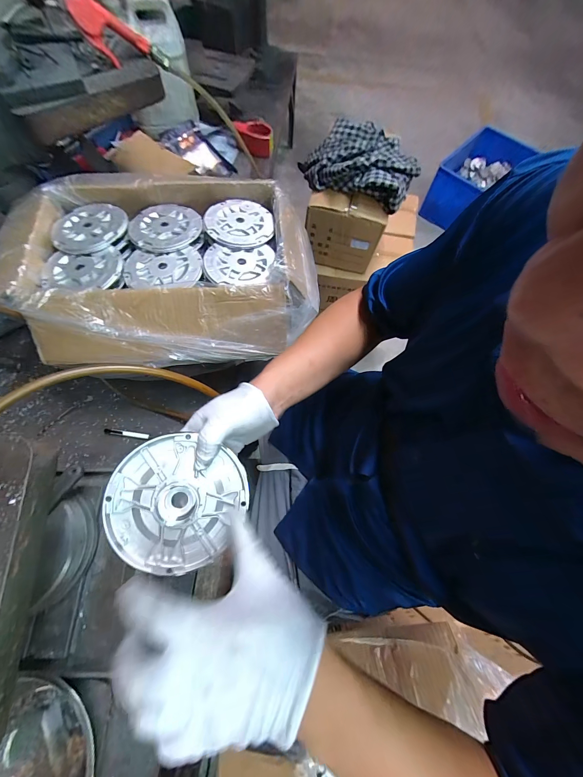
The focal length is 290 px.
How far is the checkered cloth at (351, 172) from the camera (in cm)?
90.9
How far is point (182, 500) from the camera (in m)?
0.299
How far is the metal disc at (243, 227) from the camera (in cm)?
57.5
